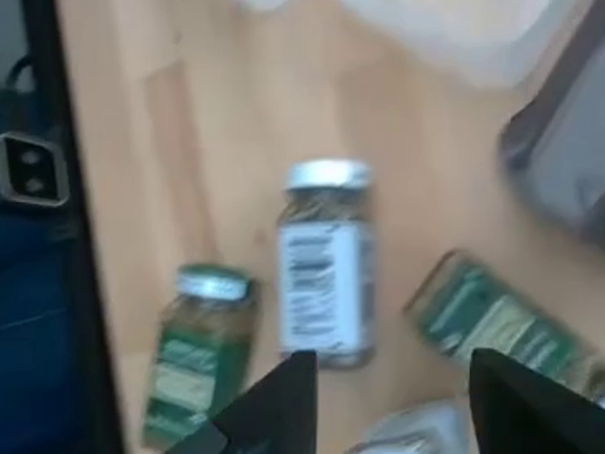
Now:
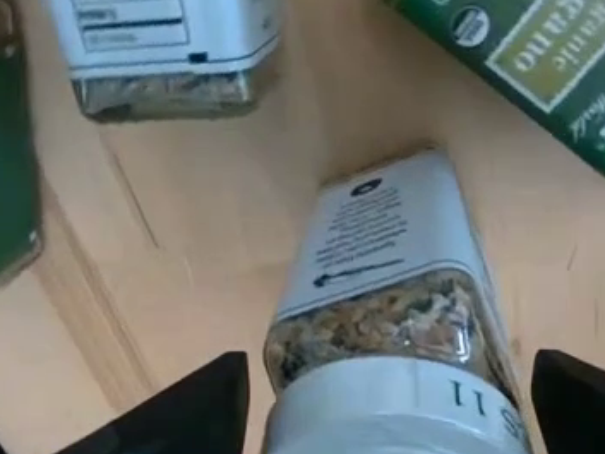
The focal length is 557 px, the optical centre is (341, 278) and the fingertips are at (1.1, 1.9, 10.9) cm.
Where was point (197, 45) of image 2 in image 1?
[338, 340]
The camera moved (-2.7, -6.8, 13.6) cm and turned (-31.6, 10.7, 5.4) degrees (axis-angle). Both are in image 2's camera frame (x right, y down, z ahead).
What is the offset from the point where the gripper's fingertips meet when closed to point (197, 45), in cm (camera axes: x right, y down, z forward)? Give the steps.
In image 1: (338, 340)
Lens distortion: small, but the shift is too small to rely on once the turn is undone
Estimated depth: about 11.6 cm
Right of the camera = (x - centre x) * depth / focal length = (197 - 341) * 11.6 / 557 = -3.0 cm
Down from the camera = (y - centre y) * depth / focal length = (45 - 278) * 11.6 / 557 = -4.9 cm
From the fingertips = (right, down, depth) - fingertips = (-3.0, -4.9, 11.6) - (1.1, 1.9, 10.9) = (-4.1, -6.8, 0.7) cm
Between the fingers? no
